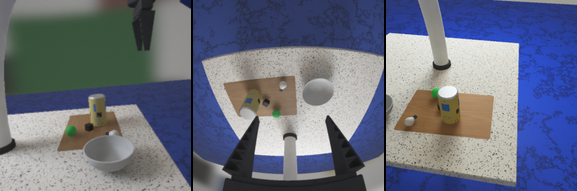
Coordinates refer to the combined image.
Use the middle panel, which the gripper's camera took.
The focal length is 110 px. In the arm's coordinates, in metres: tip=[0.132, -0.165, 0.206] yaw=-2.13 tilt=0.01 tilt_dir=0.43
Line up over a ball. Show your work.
Ball: pixel (276, 114)
Where the gripper would land: (290, 59)
Gap right in the image ≈ -0.064 m
Gap up in the image ≈ -0.238 m
Image right, in the arm's axes = (cos(yaw), sin(yaw)) = (cos(-2.13), sin(-2.13)) = (-0.531, -0.848)
Image up, in the arm's axes = (-sin(yaw), cos(yaw)) = (0.848, -0.531)
Move = gap right · image right + gap up · image up = -0.064 · (-0.531, -0.848) + (-0.238) · (0.848, -0.531) = (-0.168, 0.181) m
New position = tip + move = (0.132, -0.165) + (-0.168, 0.181) = (-0.036, 0.016) m
Length of the move = √((-0.168)² + 0.181²) = 0.247 m
Lined up before moving (within 0.02 m)? 0.247 ≥ 0.02, so no
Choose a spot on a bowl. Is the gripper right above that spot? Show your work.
Bowl: pixel (317, 91)
Where the gripper would land: (290, 59)
Gap right in the image ≈ 0.116 m
Gap up in the image ≈ -0.136 m
Image right, in the arm's axes = (cos(yaw), sin(yaw)) = (cos(-2.13), sin(-2.13)) = (-0.531, -0.848)
Image up, in the arm's axes = (-sin(yaw), cos(yaw)) = (0.848, -0.531)
Move = gap right · image right + gap up · image up = 0.116 · (-0.531, -0.848) + (-0.136) · (0.848, -0.531) = (-0.177, -0.026) m
New position = tip + move = (0.132, -0.165) + (-0.177, -0.026) = (-0.045, -0.191) m
Length of the move = √((-0.177)² + (-0.026)²) = 0.179 m
Lined up (within 0.02 m)? 0.179 ≥ 0.02, so no
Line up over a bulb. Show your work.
Bulb: pixel (282, 85)
Where the gripper would land: (290, 59)
Gap right in the image ≈ -0.030 m
Gap up in the image ≈ -0.093 m
Image right, in the arm's axes = (cos(yaw), sin(yaw)) = (cos(-2.13), sin(-2.13)) = (-0.531, -0.848)
Image up, in the arm's axes = (-sin(yaw), cos(yaw)) = (0.848, -0.531)
Move = gap right · image right + gap up · image up = -0.030 · (-0.531, -0.848) + (-0.093) · (0.848, -0.531) = (-0.063, 0.075) m
New position = tip + move = (0.132, -0.165) + (-0.063, 0.075) = (0.069, -0.090) m
Length of the move = √((-0.063)² + 0.075²) = 0.098 m
Lined up before moving (within 0.02 m)? 0.098 ≥ 0.02, so no
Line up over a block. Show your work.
Block: pixel (266, 102)
Where the gripper would land: (290, 59)
Gap right in the image ≈ -0.106 m
Gap up in the image ≈ -0.182 m
Image right, in the arm's axes = (cos(yaw), sin(yaw)) = (cos(-2.13), sin(-2.13)) = (-0.531, -0.848)
Image up, in the arm's axes = (-sin(yaw), cos(yaw)) = (0.848, -0.531)
Move = gap right · image right + gap up · image up = -0.106 · (-0.531, -0.848) + (-0.182) · (0.848, -0.531) = (-0.098, 0.187) m
New position = tip + move = (0.132, -0.165) + (-0.098, 0.187) = (0.034, 0.022) m
Length of the move = √((-0.098)² + 0.187²) = 0.211 m
Lined up before moving (within 0.02 m)? 0.211 ≥ 0.02, so no
